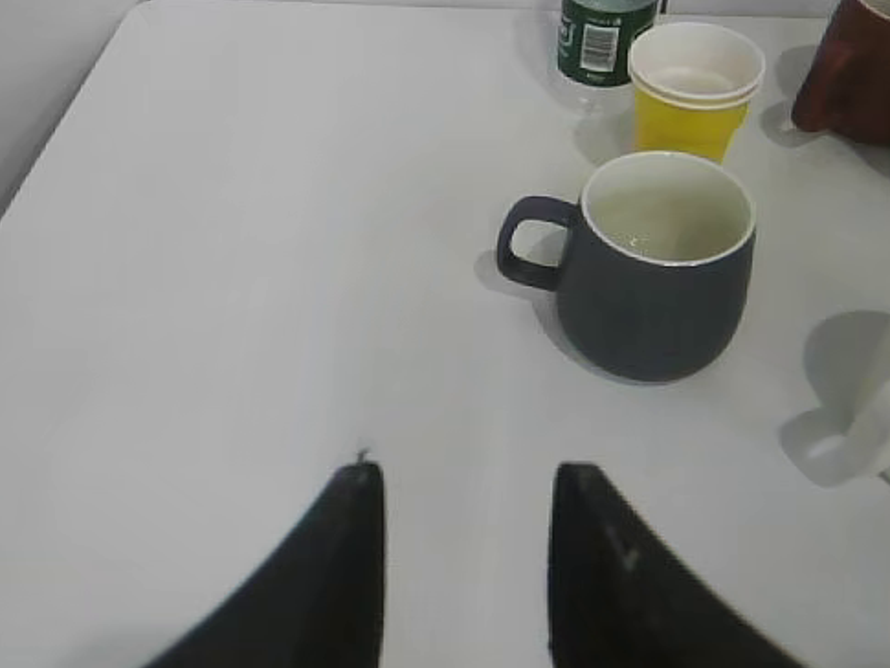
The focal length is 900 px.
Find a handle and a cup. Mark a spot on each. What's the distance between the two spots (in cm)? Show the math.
Handle: at (874, 446), depth ≈ 37.4 cm
Cup: at (650, 281), depth ≈ 39.8 cm
Gap in the image plane ≈ 10.9 cm
Depth gap = 39.8 − 37.4 = 2.4 cm
Distance = √(gap in the image plane² + depth gap²) = √(10.9² + 2.4²) = 11.2 cm
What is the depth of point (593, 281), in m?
0.415
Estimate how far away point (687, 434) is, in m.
0.415
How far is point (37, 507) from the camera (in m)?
0.390
